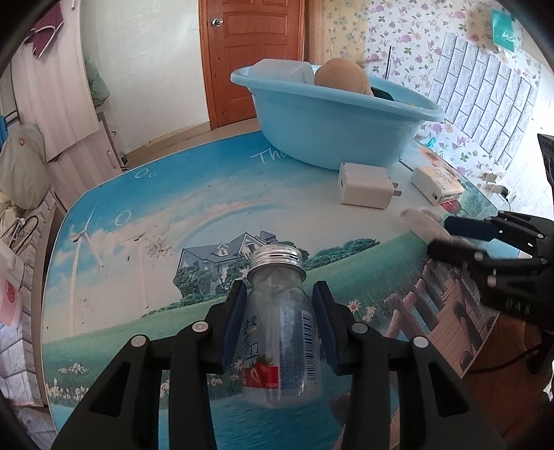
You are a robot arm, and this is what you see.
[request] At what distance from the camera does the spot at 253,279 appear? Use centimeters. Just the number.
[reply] 11.0
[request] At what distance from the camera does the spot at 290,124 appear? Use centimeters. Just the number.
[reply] 17.6
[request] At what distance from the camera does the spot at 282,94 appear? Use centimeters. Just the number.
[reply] 14.6
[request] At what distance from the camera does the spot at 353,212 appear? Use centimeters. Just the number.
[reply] 17.5
